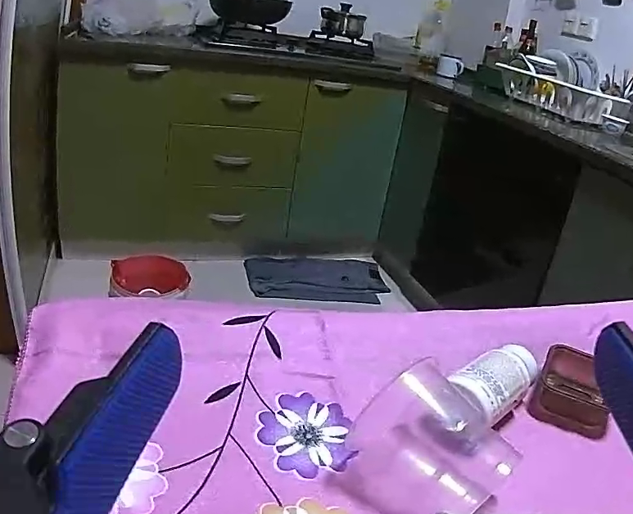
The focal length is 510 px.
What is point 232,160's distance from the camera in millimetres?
1755

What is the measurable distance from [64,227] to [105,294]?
0.303 meters

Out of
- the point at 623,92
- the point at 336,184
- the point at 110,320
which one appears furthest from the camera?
the point at 336,184

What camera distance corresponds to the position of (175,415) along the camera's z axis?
311 mm

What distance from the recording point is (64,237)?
1.708 m

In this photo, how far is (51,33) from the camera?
1.326 m

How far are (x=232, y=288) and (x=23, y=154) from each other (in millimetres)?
882

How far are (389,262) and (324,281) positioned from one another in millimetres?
289

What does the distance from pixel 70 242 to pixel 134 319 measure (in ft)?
5.143

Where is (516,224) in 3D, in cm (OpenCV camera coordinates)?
(56.2, -8.4, 134.8)

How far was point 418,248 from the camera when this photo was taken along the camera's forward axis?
1.846 metres

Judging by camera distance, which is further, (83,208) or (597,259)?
(83,208)

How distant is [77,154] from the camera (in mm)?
1570

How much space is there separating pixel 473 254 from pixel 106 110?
128.8cm

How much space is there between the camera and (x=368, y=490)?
0.284 m

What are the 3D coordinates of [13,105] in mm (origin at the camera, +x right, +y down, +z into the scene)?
(-760, -335, 1041)

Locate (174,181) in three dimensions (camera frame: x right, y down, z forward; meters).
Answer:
(-0.508, -0.255, 1.725)

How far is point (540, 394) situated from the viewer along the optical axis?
360 millimetres

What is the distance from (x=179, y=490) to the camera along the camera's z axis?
0.865 ft

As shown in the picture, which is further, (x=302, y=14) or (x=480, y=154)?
(x=302, y=14)

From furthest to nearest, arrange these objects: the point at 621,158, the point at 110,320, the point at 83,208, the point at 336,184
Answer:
the point at 336,184 → the point at 83,208 → the point at 621,158 → the point at 110,320

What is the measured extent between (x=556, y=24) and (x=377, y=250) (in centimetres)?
123.3

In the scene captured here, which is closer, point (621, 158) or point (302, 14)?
point (621, 158)
